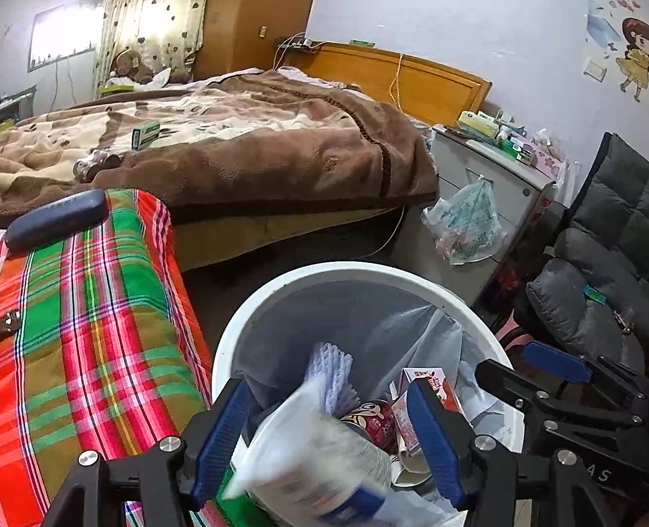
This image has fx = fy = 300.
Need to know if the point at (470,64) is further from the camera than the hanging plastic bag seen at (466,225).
Yep.
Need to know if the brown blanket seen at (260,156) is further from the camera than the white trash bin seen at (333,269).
Yep.
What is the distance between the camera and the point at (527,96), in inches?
About 34.9 inches.
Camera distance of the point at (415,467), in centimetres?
21.3 centimetres, roughly.
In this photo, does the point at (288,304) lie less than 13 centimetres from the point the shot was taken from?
Nope.
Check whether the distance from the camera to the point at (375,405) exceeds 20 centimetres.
Yep.
